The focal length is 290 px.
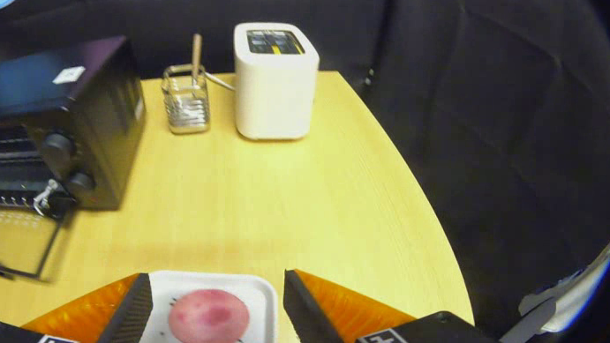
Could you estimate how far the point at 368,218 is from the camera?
14.97 inches

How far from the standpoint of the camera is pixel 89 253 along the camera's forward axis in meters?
0.274

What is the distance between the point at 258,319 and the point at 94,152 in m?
0.273

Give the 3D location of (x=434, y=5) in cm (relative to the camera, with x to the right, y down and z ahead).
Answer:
(41.8, -50.7, 63.0)

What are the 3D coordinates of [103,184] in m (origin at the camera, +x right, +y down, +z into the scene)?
(-0.236, 0.021, 0.283)

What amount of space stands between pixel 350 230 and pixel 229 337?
0.204 m

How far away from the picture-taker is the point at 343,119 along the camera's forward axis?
21.47 inches

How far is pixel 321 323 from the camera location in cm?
9.7

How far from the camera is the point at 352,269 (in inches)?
12.68

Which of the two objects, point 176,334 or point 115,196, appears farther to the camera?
point 115,196

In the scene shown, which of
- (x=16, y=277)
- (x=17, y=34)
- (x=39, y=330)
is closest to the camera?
(x=39, y=330)

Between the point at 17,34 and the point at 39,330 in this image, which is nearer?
the point at 39,330

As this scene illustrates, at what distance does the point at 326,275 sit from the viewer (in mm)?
313

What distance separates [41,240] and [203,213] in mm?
239

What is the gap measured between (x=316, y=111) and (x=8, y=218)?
0.595 metres

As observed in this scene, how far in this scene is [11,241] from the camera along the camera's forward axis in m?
0.237

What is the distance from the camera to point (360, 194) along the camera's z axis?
1.346 feet

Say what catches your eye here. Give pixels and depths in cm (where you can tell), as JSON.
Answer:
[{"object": "table", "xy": [229, 200], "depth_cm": 37.5}, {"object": "toaster oven", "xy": [34, 130], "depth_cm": 19.4}, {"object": "white toaster", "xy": [274, 81], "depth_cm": 38.6}, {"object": "small wire holder", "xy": [186, 103]}]
